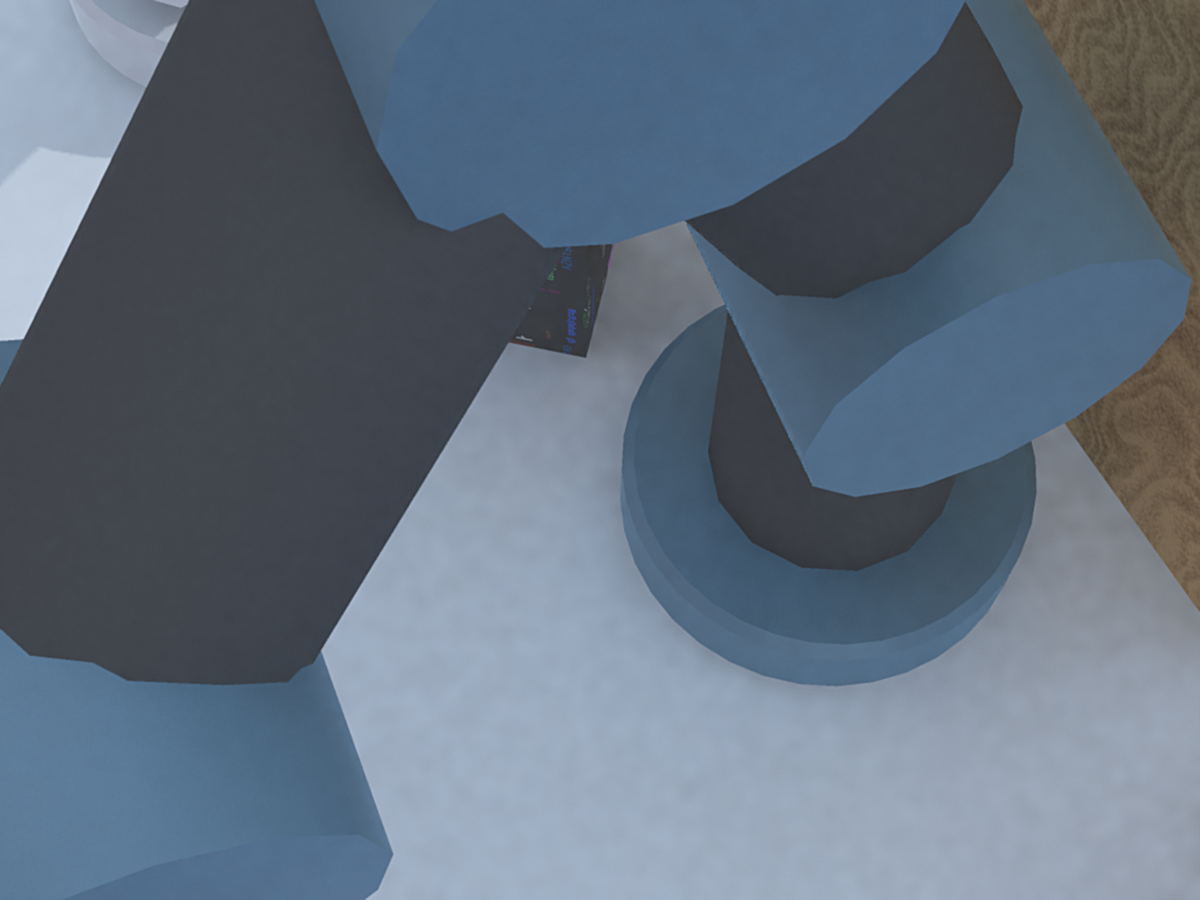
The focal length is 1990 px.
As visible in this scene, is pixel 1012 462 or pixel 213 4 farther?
pixel 1012 462

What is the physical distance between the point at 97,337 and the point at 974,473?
389mm

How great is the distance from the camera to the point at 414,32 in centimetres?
29.7

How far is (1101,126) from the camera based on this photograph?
2.020 ft

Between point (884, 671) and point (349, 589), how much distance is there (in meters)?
0.309

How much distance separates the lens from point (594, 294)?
0.723m

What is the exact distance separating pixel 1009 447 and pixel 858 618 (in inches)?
4.64

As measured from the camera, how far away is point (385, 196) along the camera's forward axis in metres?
0.342

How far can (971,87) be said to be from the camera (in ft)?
1.466

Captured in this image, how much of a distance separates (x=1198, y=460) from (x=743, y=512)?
0.150 meters

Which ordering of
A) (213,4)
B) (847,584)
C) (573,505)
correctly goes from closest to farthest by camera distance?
1. (213,4)
2. (847,584)
3. (573,505)

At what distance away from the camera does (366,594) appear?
70.0cm

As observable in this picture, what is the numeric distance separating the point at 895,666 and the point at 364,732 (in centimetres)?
18.2

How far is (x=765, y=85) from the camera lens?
347 mm

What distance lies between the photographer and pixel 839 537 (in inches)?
25.34

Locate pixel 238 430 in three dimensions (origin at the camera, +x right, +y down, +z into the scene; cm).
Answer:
(-6.6, -0.4, 36.3)

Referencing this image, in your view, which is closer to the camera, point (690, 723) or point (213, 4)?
point (213, 4)

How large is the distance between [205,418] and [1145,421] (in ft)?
1.326

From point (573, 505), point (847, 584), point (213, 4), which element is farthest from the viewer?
point (573, 505)

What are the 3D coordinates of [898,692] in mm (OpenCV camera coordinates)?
(103, 84, 687)

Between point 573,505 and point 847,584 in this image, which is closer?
point 847,584

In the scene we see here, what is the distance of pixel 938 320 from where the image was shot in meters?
0.470

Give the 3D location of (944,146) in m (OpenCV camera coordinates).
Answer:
(0.077, -0.068, 0.444)
